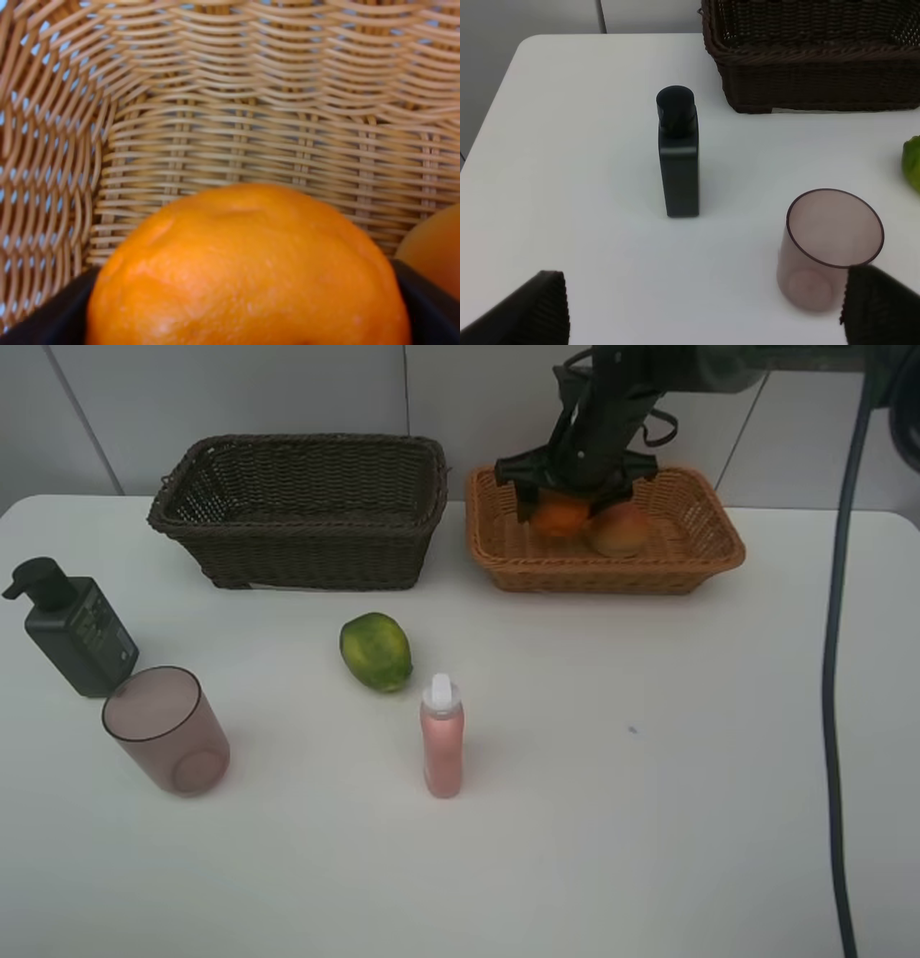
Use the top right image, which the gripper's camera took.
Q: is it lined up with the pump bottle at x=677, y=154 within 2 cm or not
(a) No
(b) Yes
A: (a) No
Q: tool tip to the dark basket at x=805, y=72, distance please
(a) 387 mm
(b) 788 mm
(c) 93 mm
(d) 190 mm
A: (a) 387 mm
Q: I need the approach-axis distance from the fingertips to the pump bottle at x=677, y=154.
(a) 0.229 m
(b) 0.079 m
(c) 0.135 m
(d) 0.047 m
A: (a) 0.229 m
